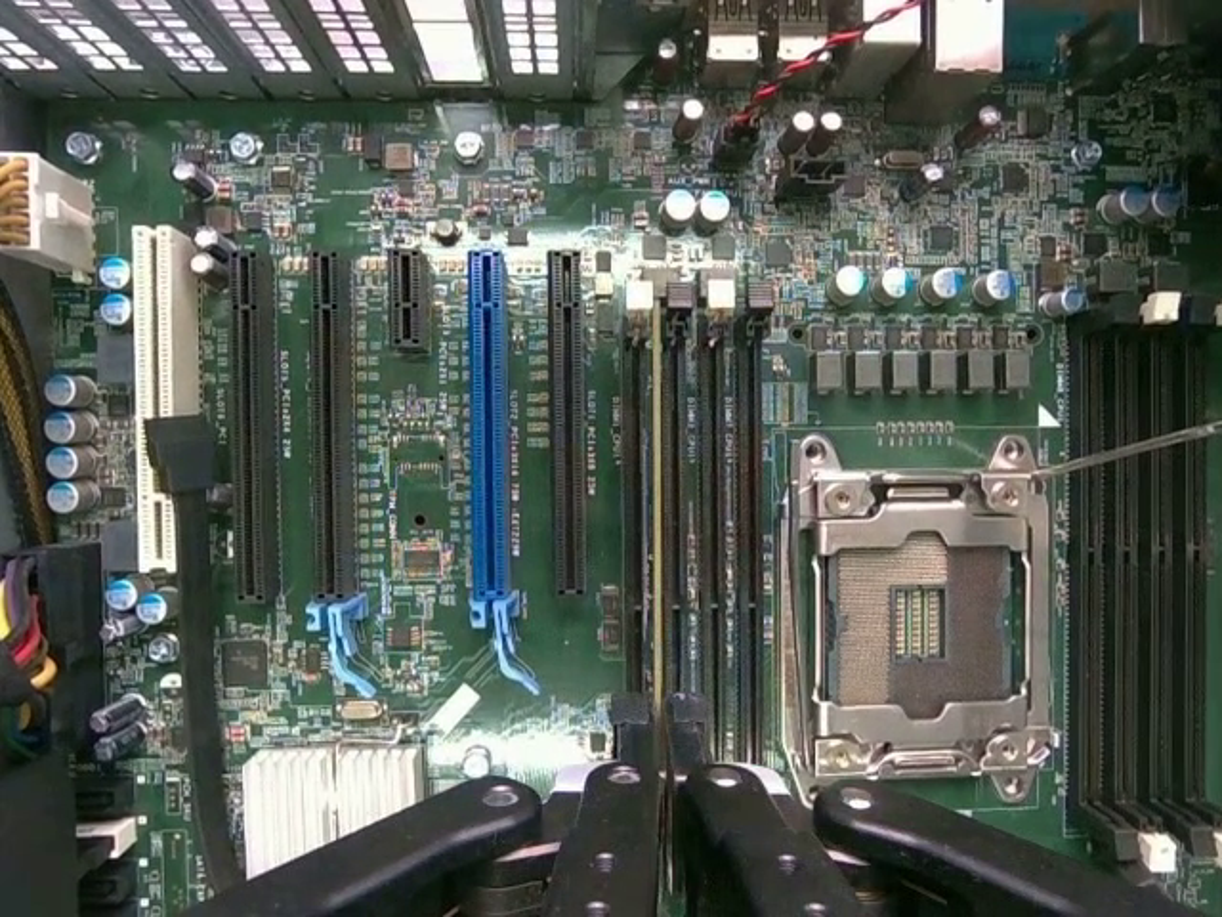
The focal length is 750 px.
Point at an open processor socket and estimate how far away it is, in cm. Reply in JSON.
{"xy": [921, 619], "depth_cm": 20.7}
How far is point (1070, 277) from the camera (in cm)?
20.9
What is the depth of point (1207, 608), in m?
0.211
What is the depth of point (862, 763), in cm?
20.3
